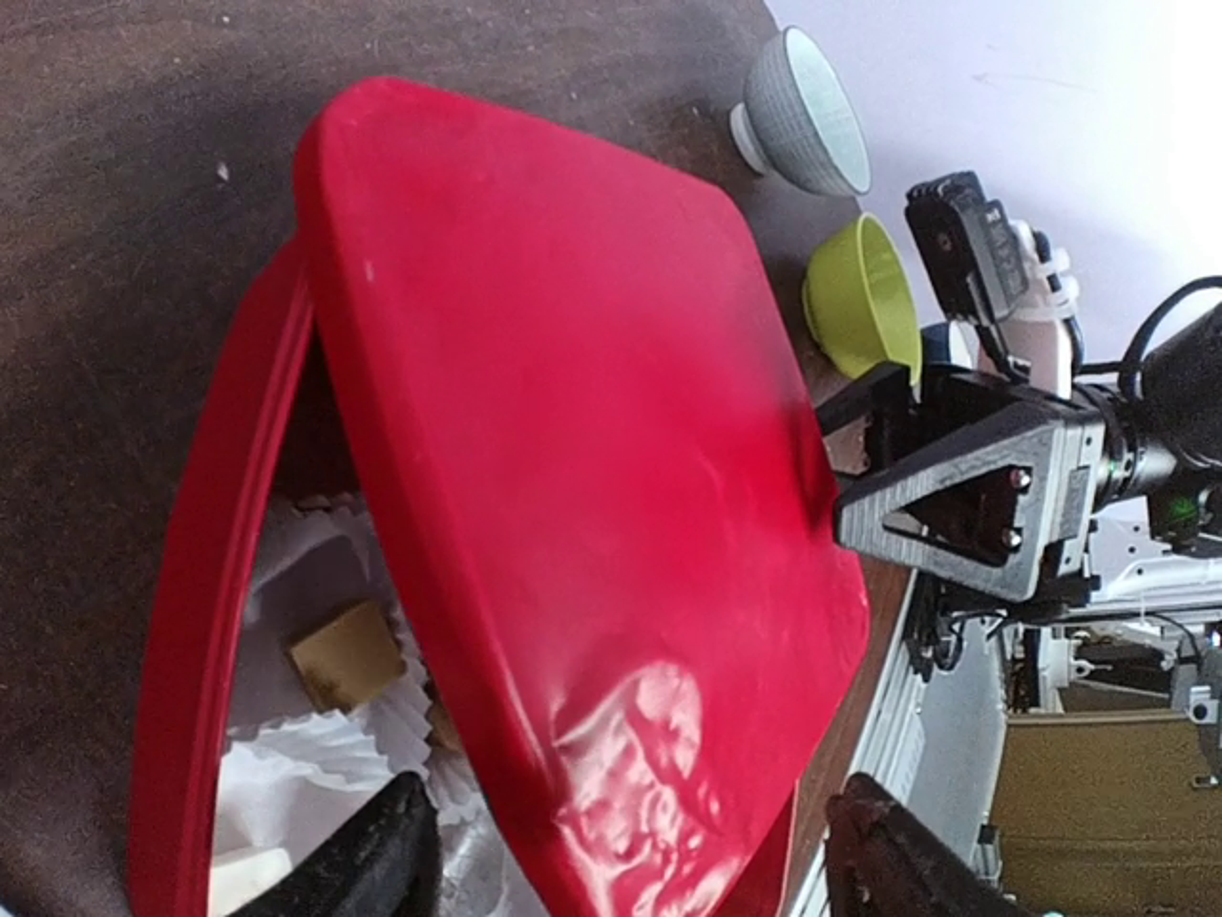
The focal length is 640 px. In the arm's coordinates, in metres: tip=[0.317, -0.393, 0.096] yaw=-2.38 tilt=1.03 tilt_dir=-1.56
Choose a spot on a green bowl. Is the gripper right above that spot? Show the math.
Green bowl: pixel (860, 306)
Going straight down, the gripper lands at: (604, 802)
Offset right in the picture ≈ 0.236 m
Offset up in the picture ≈ 0.205 m
Picture right, in the arm's axes = (cos(yaw), sin(yaw)) = (cos(-2.38), sin(-2.38)) = (-0.724, -0.690)
Picture up, in the arm's axes = (-sin(yaw), cos(yaw)) = (0.690, -0.724)
Move = offset right · picture right + offset up · picture up = 0.236 · (-0.724, -0.690) + 0.205 · (0.690, -0.724) = (-0.029, -0.311) m
New position = tip + move = (0.317, -0.393) + (-0.029, -0.311) = (0.288, -0.704) m
Distance to move = √((-0.029)² + (-0.311)²) = 0.312 m
Lined up (within 0.02 m)? 0.312 ≥ 0.02, so no
